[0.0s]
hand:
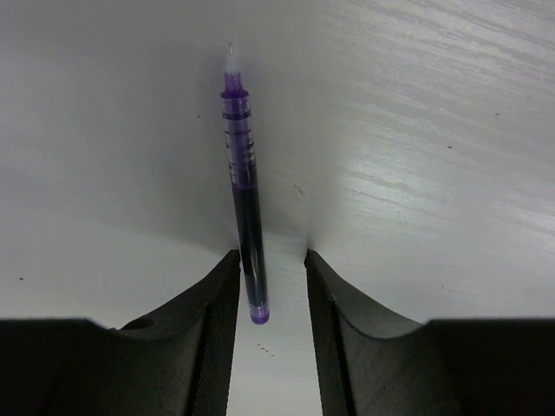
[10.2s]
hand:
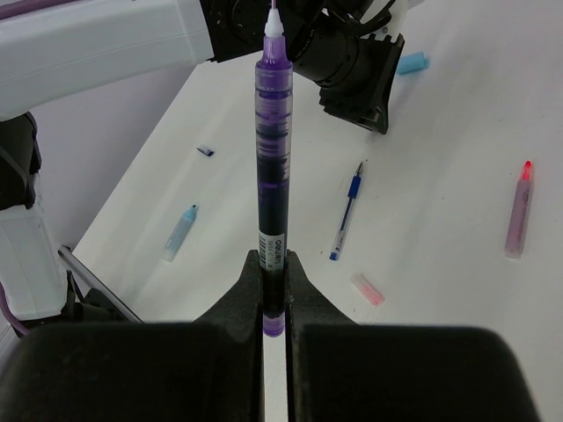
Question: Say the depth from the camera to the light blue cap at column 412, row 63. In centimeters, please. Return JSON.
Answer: {"result_cm": 47.1}

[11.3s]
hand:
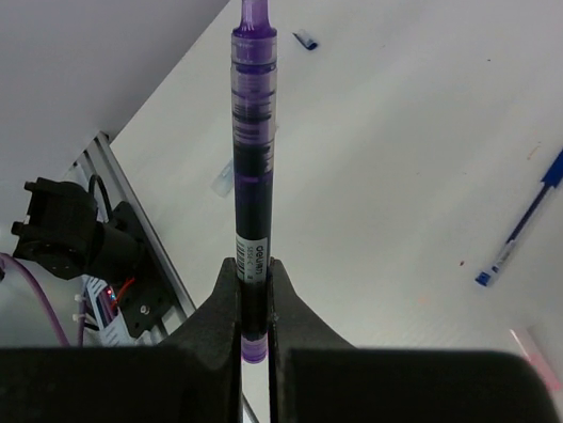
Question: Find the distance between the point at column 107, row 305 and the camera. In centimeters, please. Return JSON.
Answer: {"result_cm": 51.5}

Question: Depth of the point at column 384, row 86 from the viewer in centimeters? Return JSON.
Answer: {"result_cm": 41.6}

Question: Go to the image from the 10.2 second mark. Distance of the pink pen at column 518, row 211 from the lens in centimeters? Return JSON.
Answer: {"result_cm": 33.1}

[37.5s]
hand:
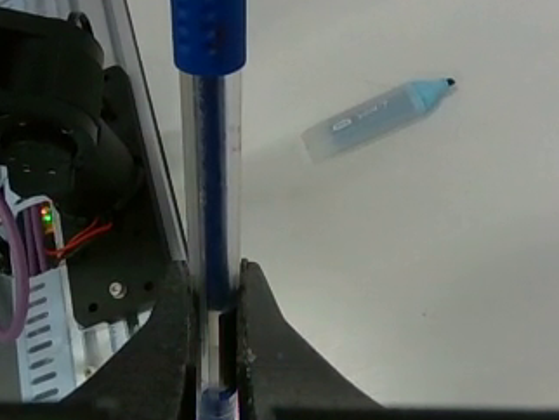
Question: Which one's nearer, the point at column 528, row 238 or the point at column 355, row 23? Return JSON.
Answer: {"result": "point at column 528, row 238"}

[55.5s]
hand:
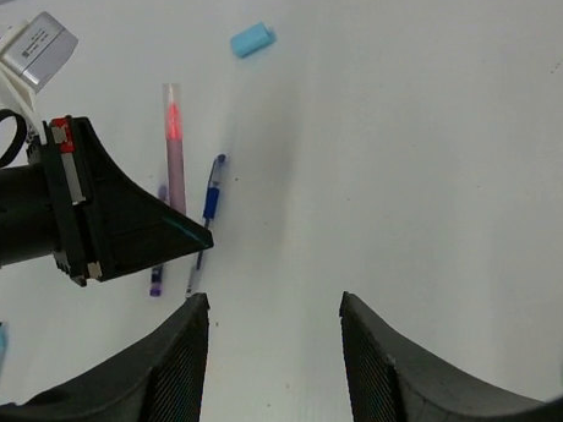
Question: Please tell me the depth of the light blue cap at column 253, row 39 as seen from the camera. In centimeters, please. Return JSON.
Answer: {"result_cm": 50.0}

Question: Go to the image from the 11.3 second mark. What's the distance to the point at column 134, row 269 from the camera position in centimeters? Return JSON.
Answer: {"result_cm": 49.1}

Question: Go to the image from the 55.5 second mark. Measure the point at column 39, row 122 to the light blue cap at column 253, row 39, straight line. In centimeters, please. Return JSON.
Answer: {"result_cm": 28.2}

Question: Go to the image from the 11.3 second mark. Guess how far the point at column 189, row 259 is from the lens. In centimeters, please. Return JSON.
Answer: {"result_cm": 46.9}

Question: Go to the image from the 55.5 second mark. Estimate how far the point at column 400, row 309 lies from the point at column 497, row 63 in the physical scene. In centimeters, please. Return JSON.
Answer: {"result_cm": 22.2}

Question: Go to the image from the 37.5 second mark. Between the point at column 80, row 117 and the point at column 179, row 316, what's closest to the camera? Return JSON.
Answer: {"result": "point at column 179, row 316"}

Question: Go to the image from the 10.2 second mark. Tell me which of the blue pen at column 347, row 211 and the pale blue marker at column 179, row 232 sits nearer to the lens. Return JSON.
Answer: {"result": "blue pen"}

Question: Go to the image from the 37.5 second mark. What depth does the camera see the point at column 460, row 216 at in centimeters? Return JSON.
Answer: {"result_cm": 40.6}

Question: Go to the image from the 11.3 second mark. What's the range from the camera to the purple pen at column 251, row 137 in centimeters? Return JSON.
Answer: {"result_cm": 9.3}

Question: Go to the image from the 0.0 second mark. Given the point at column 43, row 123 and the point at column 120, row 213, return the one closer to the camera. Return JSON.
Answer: {"result": "point at column 43, row 123"}

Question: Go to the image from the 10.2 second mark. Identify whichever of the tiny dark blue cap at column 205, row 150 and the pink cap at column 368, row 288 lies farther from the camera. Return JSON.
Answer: {"result": "tiny dark blue cap"}

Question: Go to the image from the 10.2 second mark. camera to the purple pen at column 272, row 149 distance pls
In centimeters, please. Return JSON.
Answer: {"result_cm": 9.2}

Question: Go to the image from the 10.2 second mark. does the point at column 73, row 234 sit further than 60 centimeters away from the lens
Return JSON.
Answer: {"result": true}

